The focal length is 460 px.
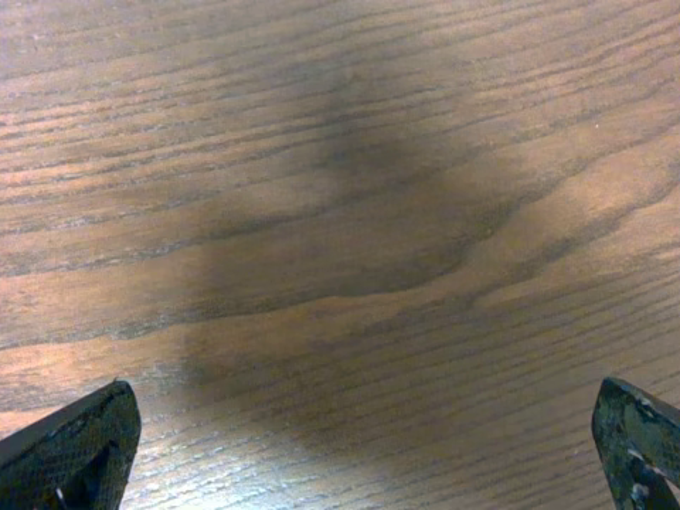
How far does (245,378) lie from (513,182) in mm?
126

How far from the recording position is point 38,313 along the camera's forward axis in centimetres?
16.0

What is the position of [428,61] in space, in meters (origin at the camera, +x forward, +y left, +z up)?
(0.193, -0.038, 0.082)

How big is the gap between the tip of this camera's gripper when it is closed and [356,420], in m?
0.07

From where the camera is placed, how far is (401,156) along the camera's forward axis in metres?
0.18

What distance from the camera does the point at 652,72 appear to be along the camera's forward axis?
19.7 cm

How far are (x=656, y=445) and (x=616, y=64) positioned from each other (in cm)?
18.3

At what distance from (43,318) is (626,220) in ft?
0.72

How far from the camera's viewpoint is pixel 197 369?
158 millimetres

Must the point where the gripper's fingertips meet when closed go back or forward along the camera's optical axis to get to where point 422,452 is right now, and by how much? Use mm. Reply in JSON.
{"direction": "forward", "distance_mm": 60}

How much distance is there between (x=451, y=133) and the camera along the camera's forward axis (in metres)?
0.18

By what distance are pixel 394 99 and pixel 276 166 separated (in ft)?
0.18

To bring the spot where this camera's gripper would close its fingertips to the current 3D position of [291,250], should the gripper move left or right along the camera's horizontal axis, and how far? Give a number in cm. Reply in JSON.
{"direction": "left", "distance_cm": 2.1}

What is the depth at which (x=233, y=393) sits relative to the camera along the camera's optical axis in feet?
0.51

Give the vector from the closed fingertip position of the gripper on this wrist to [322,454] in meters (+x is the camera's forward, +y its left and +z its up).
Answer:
(0.058, 0.009, -0.032)

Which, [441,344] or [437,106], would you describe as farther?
[437,106]

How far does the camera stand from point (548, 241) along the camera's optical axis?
175mm

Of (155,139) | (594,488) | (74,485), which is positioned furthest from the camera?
(155,139)

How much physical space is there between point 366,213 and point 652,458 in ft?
0.39

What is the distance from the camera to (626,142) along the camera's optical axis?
188 mm

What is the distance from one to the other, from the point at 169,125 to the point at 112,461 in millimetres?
131

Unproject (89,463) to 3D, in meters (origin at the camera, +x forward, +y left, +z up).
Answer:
(0.083, 0.044, -0.037)

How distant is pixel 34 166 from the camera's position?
6.83 inches

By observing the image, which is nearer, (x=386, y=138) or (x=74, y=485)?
(x=74, y=485)

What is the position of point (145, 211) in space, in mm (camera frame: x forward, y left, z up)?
(171, 71, 16)

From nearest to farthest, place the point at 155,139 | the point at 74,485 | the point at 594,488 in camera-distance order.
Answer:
the point at 74,485
the point at 594,488
the point at 155,139

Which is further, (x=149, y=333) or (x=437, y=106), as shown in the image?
(x=437, y=106)
